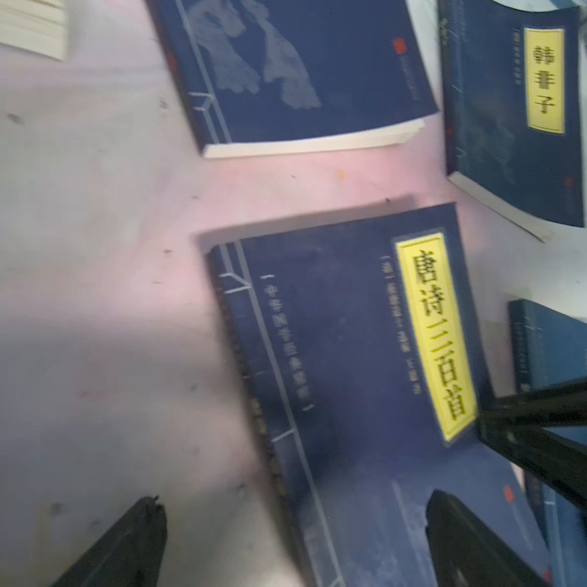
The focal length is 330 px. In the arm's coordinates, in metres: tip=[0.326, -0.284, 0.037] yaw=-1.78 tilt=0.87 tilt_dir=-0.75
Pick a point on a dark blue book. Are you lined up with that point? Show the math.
Dark blue book: at (294, 76)
Where the gripper would land if lowered straight down: (260, 485)
Gap right in the picture ≈ 0.006 m
Gap up in the picture ≈ 0.155 m
Picture right, in the arm's axes = (cos(yaw), sin(yaw)) = (cos(-1.78), sin(-1.78)) = (-0.208, -0.978)
Picture up, in the arm's axes = (-sin(yaw), cos(yaw)) = (0.978, -0.208)
Move = gap right · picture right + gap up · picture up = 0.006 · (-0.208, -0.978) + 0.155 · (0.978, -0.208) = (0.150, -0.038) m
New position = tip + move = (0.326, -0.284) + (0.150, -0.038) = (0.476, -0.322) m
Distance to move = √(0.150² + (-0.038)²) = 0.155 m
Lined up (within 0.02 m)? 0.155 ≥ 0.02, so no
